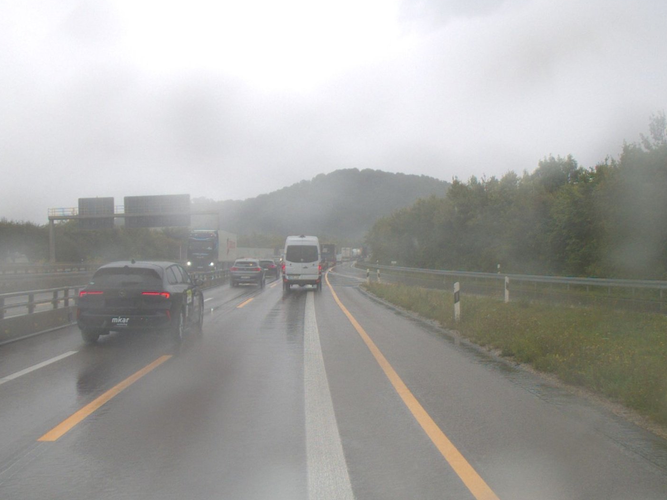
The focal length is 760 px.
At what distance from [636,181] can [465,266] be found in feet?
88.7

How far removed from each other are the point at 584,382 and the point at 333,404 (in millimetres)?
3626

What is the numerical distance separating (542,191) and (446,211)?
854 cm

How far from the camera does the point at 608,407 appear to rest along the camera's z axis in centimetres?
831

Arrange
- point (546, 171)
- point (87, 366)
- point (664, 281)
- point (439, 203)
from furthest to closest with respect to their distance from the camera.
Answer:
point (439, 203) > point (546, 171) > point (664, 281) > point (87, 366)

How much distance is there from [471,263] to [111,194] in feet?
179

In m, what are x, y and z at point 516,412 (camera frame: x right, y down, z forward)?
(1.85, 1.56, 7.74)

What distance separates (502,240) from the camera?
5834cm

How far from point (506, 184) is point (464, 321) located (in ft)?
151

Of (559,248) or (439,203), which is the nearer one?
(559,248)

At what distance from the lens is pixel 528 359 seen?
12015 mm

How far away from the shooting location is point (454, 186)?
77.4 metres

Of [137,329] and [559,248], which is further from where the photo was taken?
[559,248]

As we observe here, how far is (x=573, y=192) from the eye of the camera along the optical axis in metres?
47.0

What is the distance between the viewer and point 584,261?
146ft

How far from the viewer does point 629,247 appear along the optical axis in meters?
39.7

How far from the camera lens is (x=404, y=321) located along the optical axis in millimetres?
19250

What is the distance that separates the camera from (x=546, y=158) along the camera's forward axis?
2704 inches

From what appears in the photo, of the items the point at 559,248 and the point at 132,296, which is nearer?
the point at 132,296

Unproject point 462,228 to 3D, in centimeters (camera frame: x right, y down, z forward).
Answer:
(1148, -182, 6861)

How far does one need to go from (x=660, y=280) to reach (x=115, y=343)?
103 ft

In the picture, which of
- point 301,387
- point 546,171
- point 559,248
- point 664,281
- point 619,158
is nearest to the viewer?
point 301,387

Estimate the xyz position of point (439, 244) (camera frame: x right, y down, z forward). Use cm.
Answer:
(1062, -55, 7660)
